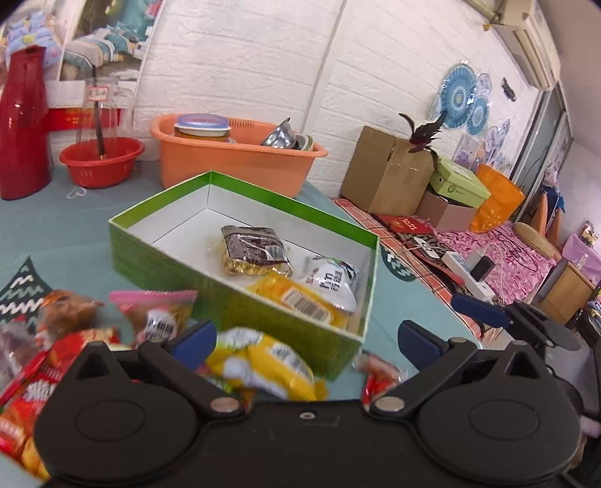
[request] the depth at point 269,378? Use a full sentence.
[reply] The z-distance from the camera to point 269,378 is 173 mm.
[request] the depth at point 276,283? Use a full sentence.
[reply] The z-distance from the camera to point 276,283 is 276 mm.
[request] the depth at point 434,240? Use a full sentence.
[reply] The z-distance from the camera to point 434,240 is 846 mm.
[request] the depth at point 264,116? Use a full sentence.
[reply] The z-distance from the camera to point 264,116 is 635 mm.
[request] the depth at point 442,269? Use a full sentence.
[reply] The z-distance from the camera to point 442,269 is 670 mm.
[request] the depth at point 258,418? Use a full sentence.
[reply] The z-distance from the camera to point 258,418 is 55 mm.
